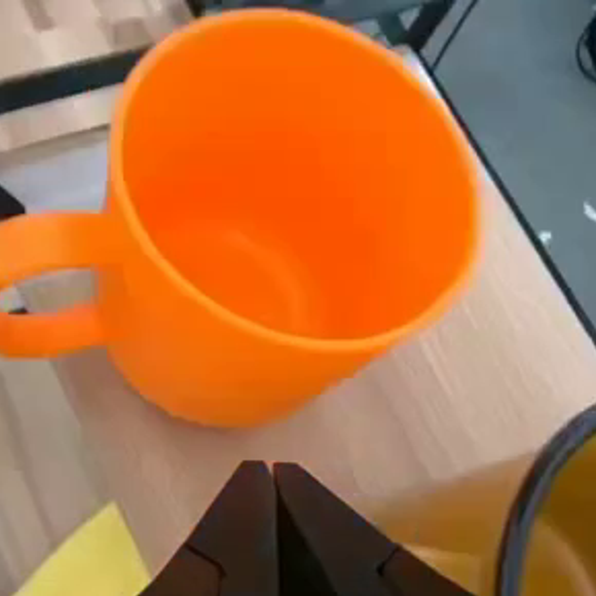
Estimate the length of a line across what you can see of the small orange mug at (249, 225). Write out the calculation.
True span ~ 10.6 cm
Edge pixels: (114, 359), (409, 70)
Apparent span = sqrt((409 - 114)**2 + (359 - 70)**2) = 413 px
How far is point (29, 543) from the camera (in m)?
0.334
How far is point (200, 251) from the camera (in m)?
0.215
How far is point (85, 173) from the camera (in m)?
0.237
